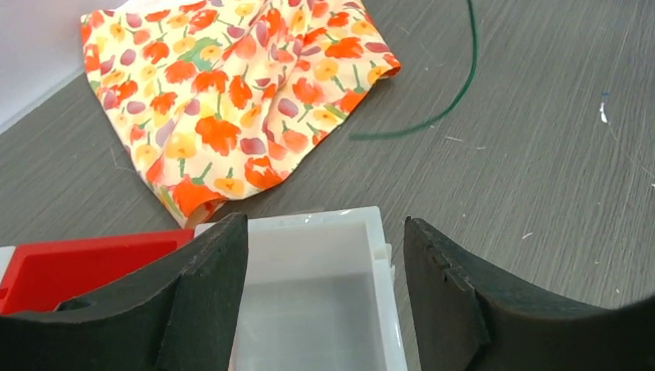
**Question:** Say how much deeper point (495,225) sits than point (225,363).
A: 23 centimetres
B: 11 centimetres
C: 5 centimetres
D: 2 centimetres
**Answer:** A: 23 centimetres

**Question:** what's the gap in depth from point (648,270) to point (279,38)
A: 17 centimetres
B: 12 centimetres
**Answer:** A: 17 centimetres

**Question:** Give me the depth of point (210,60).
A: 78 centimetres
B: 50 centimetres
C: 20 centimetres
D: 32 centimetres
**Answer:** B: 50 centimetres

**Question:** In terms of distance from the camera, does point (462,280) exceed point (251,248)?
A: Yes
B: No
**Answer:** B: No

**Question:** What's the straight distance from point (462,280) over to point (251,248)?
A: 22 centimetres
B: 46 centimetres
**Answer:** A: 22 centimetres

